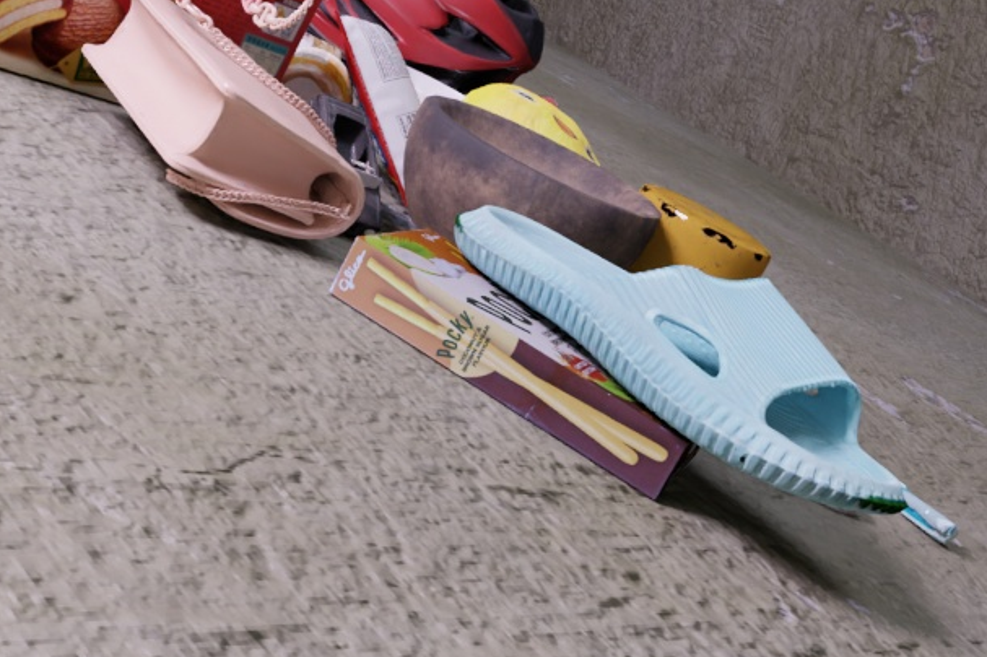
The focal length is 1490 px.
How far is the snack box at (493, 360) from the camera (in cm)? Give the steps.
Edges: (353, 243), (686, 460)
True size across the line of sight ≈ 20.0 cm
Apparent size = √((686 - 353)² + (460 - 243)²) = 397 px
Depth = focal length · true size / apparent size = 1490 · 20.0 / 397 = 75.1 cm
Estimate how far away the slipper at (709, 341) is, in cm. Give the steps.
Edges: (498, 207), (883, 512)
True size across the line of sight ≈ 24.2 cm
Apparent size = √((883 - 498)² + (512 - 207)²) = 491 px
Depth = focal length · true size / apparent size = 1490 · 24.2 / 491 = 73.4 cm
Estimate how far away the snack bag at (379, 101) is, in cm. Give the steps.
Edges: (343, 14), (404, 190)
True size across the line of sight ≈ 12.6 cm
Apparent size = √((404 - 343)² + (190 - 14)²) = 186 px
Depth = focal length · true size / apparent size = 1490 · 12.6 / 186 = 100.9 cm
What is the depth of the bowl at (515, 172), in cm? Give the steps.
Edges: (406, 142), (648, 243)
True size across the line of sight ≈ 16.0 cm
Apparent size = √((648 - 406)² + (243 - 142)²) = 262 px
Depth = focal length · true size / apparent size = 1490 · 16.0 / 262 = 91.0 cm
